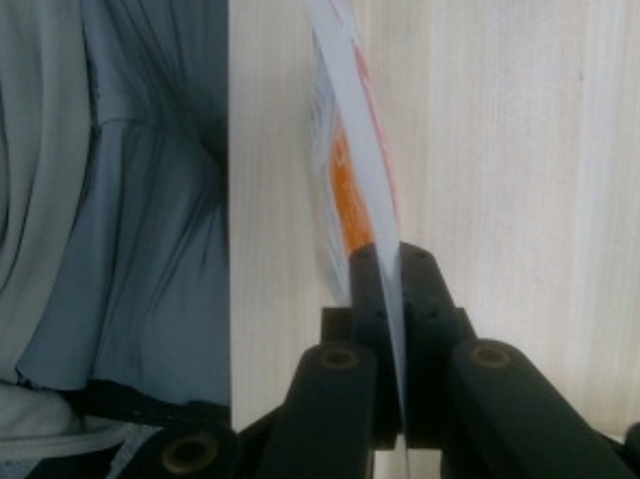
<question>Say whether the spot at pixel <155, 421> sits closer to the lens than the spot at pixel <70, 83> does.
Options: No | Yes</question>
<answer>No</answer>
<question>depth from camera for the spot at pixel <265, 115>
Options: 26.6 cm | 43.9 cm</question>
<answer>26.6 cm</answer>
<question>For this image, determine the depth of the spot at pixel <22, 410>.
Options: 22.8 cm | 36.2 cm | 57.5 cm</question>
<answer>36.2 cm</answer>
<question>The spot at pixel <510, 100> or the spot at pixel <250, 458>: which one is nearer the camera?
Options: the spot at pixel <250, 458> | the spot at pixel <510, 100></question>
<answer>the spot at pixel <250, 458></answer>
